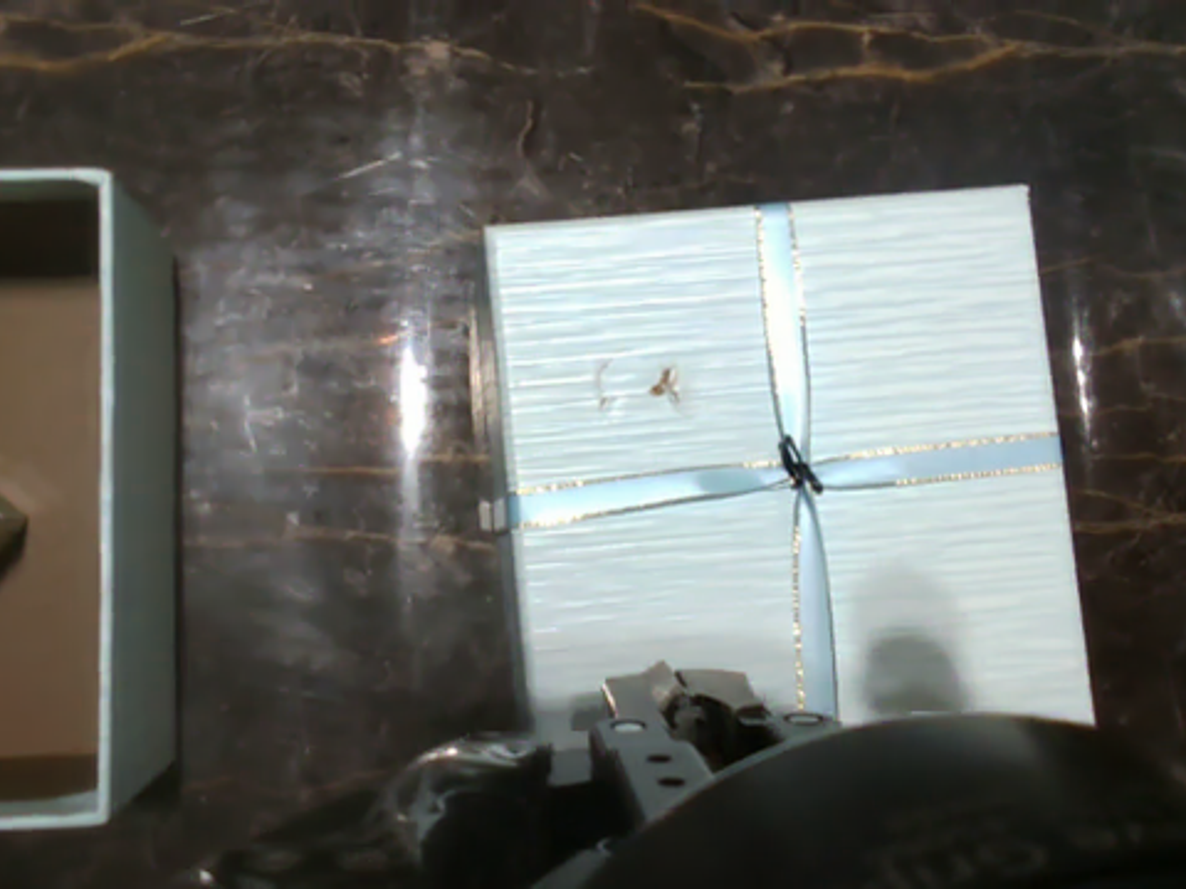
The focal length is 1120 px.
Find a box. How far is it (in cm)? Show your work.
Position in the image: (777, 509)
Endpoints: (498, 493), (1058, 453)
Span in pixels = √((1058 - 498)² + (493 - 453)²) = 561 px
True span ≈ 15.2 cm
Distance = focal length · true span / span in pixels = 1120 · 15.2 / 561 = 30.3 cm
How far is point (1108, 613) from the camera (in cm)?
33.3
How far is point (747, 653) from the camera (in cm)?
29.6
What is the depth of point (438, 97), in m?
0.334
